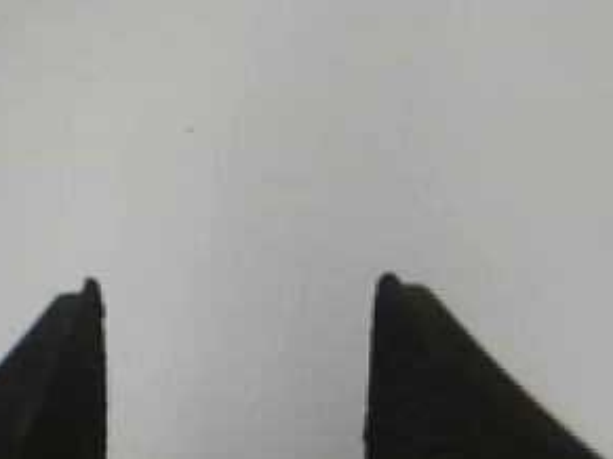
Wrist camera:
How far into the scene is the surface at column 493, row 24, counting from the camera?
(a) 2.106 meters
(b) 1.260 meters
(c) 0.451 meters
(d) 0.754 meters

(c)

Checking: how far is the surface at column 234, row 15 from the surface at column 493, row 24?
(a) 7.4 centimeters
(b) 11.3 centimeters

(b)

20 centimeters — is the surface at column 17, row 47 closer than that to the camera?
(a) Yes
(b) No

(b)

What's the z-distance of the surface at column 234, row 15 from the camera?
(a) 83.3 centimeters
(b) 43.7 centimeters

(b)

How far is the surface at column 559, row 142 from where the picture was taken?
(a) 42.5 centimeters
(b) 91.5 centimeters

(a)

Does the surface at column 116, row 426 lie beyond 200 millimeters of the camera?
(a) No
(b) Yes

(b)

